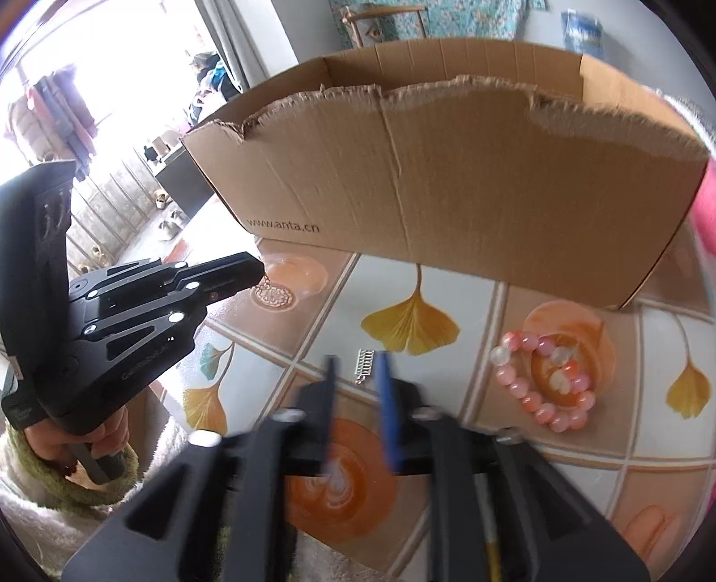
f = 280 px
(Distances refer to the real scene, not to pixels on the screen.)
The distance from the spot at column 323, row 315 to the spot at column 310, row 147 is 0.096 m.
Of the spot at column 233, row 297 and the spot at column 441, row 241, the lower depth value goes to the spot at column 441, row 241.
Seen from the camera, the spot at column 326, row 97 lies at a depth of 0.089 m.
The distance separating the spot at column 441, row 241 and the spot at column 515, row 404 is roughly 0.092 m.
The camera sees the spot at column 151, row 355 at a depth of 0.085 m.
